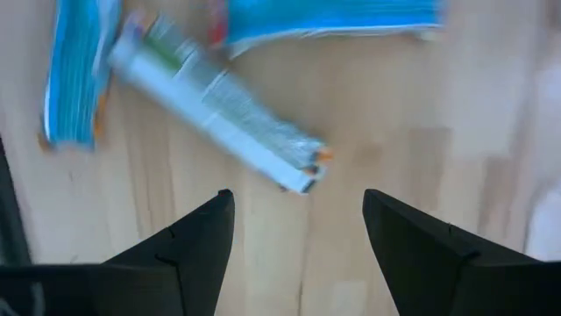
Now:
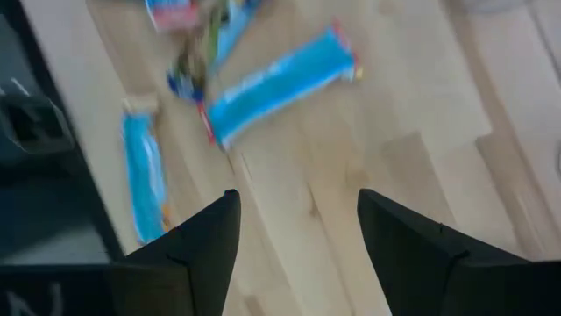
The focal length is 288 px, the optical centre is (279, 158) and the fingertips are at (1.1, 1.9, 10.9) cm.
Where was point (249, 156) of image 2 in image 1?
[259, 77]
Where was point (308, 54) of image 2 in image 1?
out of view
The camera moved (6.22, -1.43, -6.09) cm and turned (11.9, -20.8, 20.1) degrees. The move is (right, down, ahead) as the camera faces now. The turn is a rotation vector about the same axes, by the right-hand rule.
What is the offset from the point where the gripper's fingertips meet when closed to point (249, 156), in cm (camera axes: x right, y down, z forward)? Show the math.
Match in image 1: (259, 77)
Lens distortion: small
With the camera's turn undone = (259, 77) rotated by (-11.9, 20.8, -20.1) degrees = (346, 130)
Parallax in x = 346 - 249 = 97 px
Pixels from centre = 346 - 279 = 67 px
Depth = (focal length * move right - pixels from centre * move ahead) / parallax = (288 * 6.22 - 67 * (-6.09)) / 97 = (1791.36 - (-408.03)) / 97 = 2199.39 / 97 = 22.7 cm
Right of the camera = (x - centre x) * depth / focal length = (249 - 279) * 22.7 / 288 = -2.4 cm
Down from the camera = (y - centre y) * depth / focal length = (156 - 158) * 22.7 / 288 = -0.2 cm
Offset = (right, down, depth) - fingertips = (-2.4, -0.2, 22.7) - (1.1, 1.9, 10.9) = (-3.5, -2.1, 11.8) cm
Would the fingertips close on that exact spot? no
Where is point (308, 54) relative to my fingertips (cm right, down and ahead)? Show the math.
Match in image 1: out of view, so can't triangulate
Depth: about 19.3 cm
Right of the camera = (x - centre x) * depth / focal length = (308 - 279) * 19.3 / 288 = 1.9 cm
Down from the camera = (y - centre y) * depth / focal length = (54 - 158) * 19.3 / 288 = -7.0 cm
Offset = (right, down, depth) - fingertips = (1.9, -7.0, 19.3) - (1.1, 1.9, 10.9) = (0.8, -8.9, 8.4) cm
Would the fingertips close on that exact spot? no
